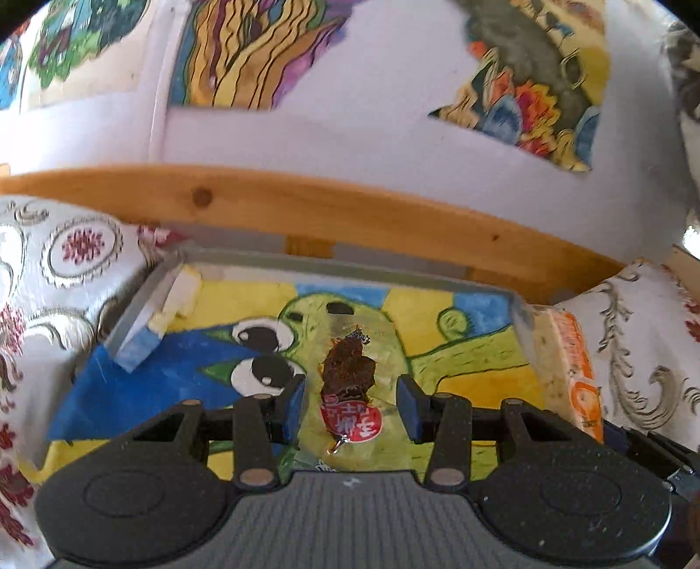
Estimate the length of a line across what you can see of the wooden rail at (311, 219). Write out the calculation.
Actual size ≈ 7.1 cm
Endpoints: (305, 255), (320, 179)
Size in pixels = √((320 − 305)² + (255 − 179)²) = 77 px
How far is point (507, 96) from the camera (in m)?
0.29
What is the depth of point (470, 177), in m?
0.33
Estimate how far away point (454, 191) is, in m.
0.34
